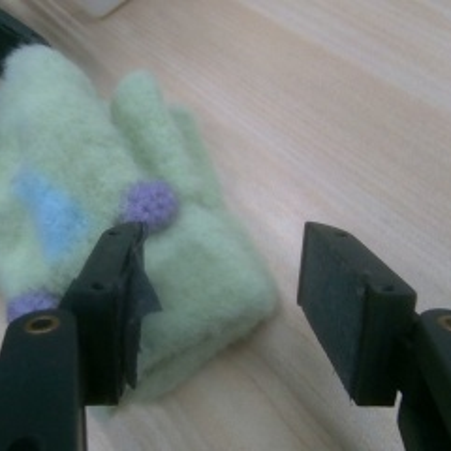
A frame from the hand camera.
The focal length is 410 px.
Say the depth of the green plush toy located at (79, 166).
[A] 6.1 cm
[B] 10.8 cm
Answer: B
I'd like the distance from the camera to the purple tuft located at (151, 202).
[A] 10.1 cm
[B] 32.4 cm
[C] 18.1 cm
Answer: A
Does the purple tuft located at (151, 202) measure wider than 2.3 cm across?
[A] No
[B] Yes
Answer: A
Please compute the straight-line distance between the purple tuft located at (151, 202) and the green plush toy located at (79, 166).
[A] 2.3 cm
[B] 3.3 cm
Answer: A
